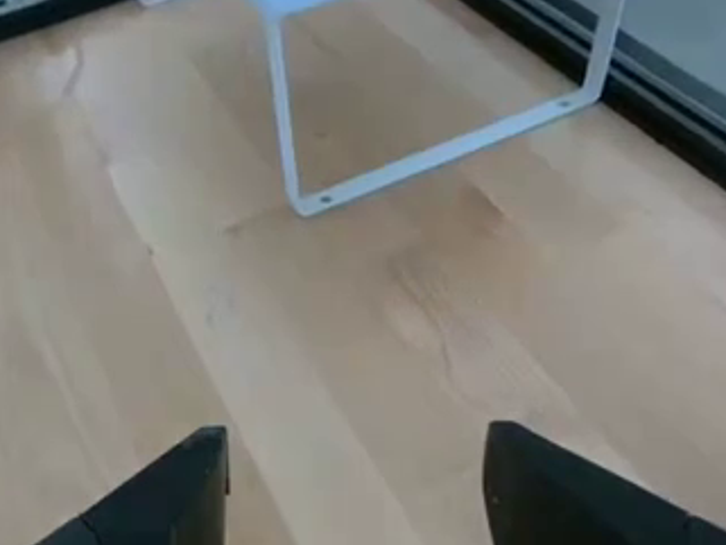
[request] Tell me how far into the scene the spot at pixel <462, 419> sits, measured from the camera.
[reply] Looks like 13.1 in.
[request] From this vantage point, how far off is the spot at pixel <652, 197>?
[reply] Estimated at 16.9 in.
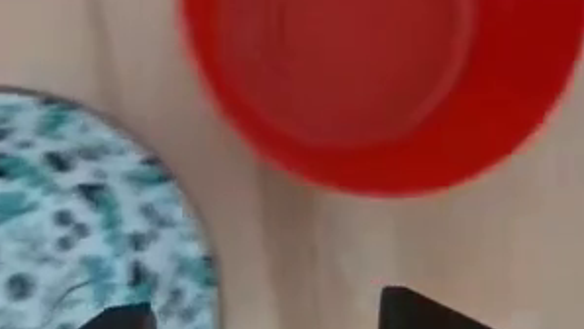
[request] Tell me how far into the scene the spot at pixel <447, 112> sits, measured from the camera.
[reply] Looks like 8.9 in.
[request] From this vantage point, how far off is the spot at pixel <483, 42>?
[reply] Estimated at 8.8 in.
